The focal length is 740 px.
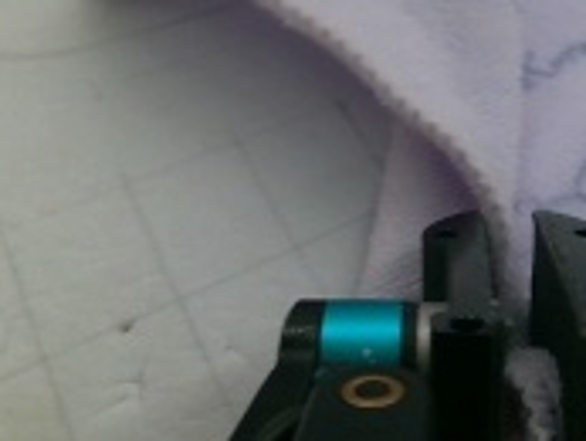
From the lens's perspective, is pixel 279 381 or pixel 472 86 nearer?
pixel 279 381

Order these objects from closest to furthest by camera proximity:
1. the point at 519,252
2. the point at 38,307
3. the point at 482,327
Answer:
the point at 482,327 < the point at 519,252 < the point at 38,307

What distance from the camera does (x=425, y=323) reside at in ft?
0.258

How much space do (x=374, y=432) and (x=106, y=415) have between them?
5.6 centimetres

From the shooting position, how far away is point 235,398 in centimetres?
10.8

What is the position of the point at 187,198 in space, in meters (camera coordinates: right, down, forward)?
(-0.017, -0.004, 0.127)

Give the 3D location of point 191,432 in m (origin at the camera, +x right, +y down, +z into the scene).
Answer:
(-0.014, 0.029, 0.106)

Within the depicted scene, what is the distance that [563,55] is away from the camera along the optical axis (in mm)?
128

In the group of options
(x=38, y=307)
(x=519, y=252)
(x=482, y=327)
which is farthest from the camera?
(x=38, y=307)

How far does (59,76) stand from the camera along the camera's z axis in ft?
0.473

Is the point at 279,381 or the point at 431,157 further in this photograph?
the point at 431,157

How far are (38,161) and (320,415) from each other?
0.279 ft

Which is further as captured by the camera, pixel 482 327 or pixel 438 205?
pixel 438 205

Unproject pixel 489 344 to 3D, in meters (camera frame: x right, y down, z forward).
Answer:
(0.020, 0.013, 0.073)

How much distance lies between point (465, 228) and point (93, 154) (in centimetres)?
7.0

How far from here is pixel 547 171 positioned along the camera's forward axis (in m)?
0.109

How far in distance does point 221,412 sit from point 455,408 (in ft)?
0.139

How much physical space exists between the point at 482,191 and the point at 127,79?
2.98 inches

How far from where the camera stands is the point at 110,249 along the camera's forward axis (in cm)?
12.3

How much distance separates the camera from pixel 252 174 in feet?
0.424

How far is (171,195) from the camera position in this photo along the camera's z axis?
0.420 feet

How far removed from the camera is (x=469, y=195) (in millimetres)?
102

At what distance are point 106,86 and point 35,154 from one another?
1.8 centimetres
